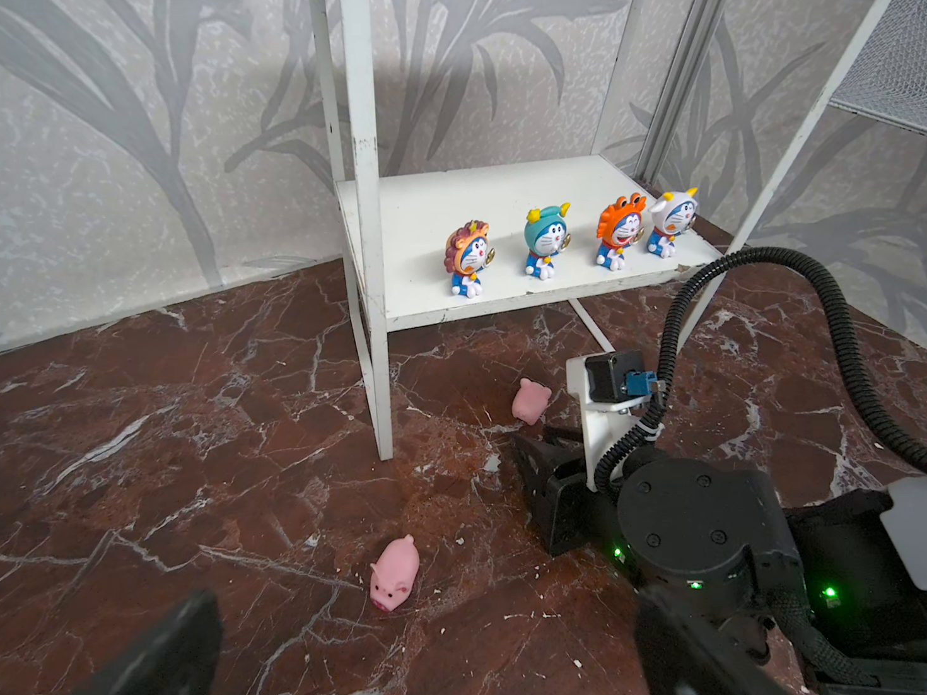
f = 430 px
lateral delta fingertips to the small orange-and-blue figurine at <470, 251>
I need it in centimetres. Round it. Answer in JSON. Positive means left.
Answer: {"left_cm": -3}
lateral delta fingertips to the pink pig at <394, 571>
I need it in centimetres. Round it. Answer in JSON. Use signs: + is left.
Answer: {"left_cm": 2}
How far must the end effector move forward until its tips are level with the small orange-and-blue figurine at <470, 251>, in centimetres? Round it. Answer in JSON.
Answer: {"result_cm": 22}
